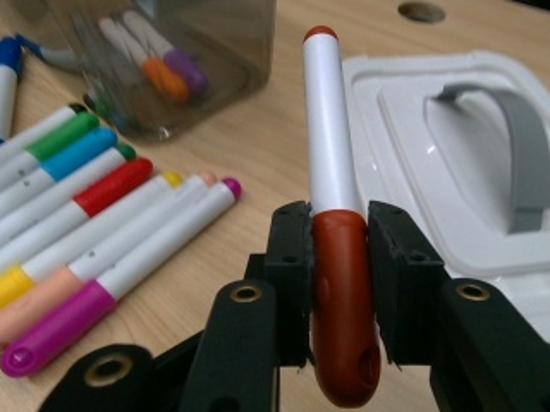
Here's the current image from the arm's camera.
Prompt: Tell me the distance from the viewpoint to the red-capped marker at pixel x=332, y=172.
Response: 0.107 meters

Prompt: Which of these two is further from the camera: the spot at x=133, y=163, the spot at x=86, y=40?
Response: the spot at x=133, y=163

Prompt: What is the depth value of the spot at x=196, y=193?
Response: 0.215 meters

Prompt: Compute the depth of the spot at x=377, y=24 in camera coordinates.
Response: 0.355 meters

Prompt: Distance of the spot at x=171, y=175 from camera < 0.09 meters? (yes/no)
Response: no

